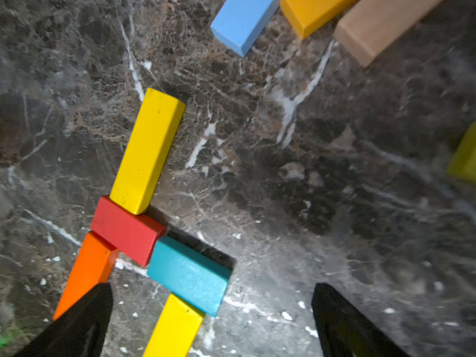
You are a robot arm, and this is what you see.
Is the fingertip distance to the teal block near (192, 276) shorter than 3 inches? Return a boolean.
Answer: True
State the distance between the gripper fingertips and the red block near (131, 232). [inches] Leave out the unit.
Answer: 3.9
What's the lateral misalignment of the yellow block near (160, 112) relative to the jaws? [inches]
Answer: 1.5 left
How much more must the gripper move forward for its fingers to be level with the yellow block near (160, 112)? [inches] Leave out the unit.
Answer: 4.0
Where does the yellow block near (160, 112) lie vertically with respect to the gripper's line of approach, according to the wrist camera? [inches]
Answer: 2.0 up
